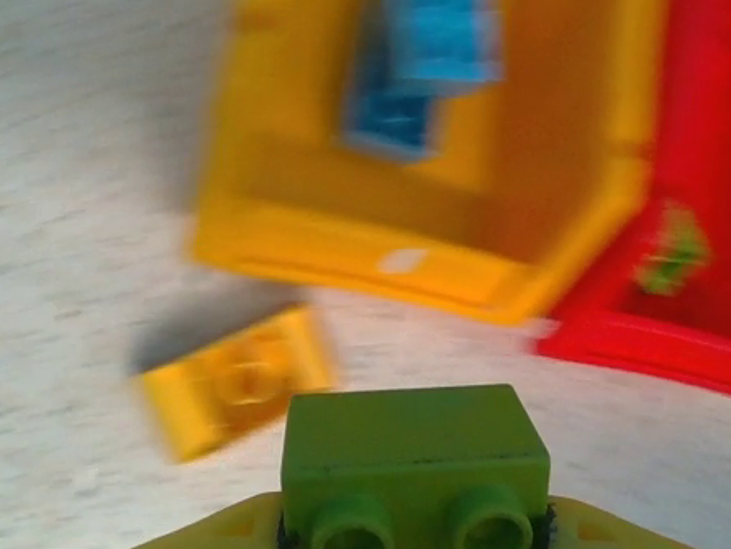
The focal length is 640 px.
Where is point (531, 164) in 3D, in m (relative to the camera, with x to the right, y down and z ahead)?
(0.058, -0.038, 0.219)

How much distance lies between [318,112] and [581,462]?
18.2 centimetres

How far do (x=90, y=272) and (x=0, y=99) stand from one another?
5.9cm

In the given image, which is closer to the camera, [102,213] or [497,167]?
[102,213]

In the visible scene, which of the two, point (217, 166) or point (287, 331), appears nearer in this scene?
point (217, 166)

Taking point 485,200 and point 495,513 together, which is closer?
point 495,513

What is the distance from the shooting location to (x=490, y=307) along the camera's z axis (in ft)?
0.714

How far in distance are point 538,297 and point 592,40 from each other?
0.085 m

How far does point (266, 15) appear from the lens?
0.153 m

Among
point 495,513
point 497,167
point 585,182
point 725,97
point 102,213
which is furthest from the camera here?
point 725,97

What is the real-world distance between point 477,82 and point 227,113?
9.0 cm

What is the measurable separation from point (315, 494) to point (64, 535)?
0.166 meters

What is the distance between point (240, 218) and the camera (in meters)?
0.183

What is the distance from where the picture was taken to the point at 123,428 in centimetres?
21.0

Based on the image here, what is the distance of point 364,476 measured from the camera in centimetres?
7.4

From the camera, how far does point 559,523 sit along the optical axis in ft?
0.249

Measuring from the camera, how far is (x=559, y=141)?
0.206 metres

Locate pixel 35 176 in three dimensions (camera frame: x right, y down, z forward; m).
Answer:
(-0.102, -0.030, 0.205)

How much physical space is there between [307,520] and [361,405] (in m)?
0.018

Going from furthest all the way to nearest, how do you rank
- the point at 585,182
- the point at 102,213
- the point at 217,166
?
the point at 102,213, the point at 585,182, the point at 217,166

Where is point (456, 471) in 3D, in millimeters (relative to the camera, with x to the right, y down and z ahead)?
(11, 23, 74)

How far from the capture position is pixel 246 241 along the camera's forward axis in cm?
18.9

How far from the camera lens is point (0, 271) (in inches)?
7.90
